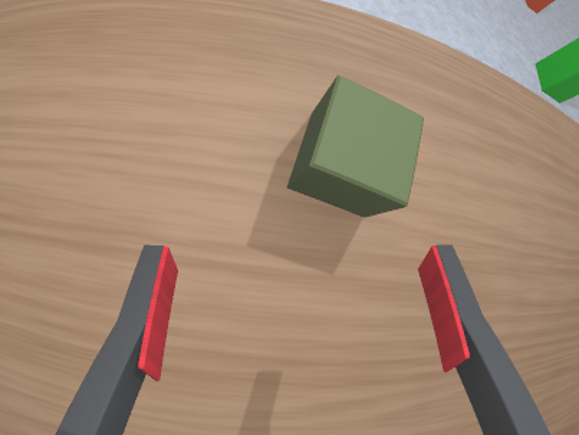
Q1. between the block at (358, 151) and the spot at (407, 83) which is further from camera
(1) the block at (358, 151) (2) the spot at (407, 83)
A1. 2

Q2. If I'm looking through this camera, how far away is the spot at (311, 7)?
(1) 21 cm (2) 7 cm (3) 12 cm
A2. 1

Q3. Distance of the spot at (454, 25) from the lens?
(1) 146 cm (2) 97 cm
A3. 1

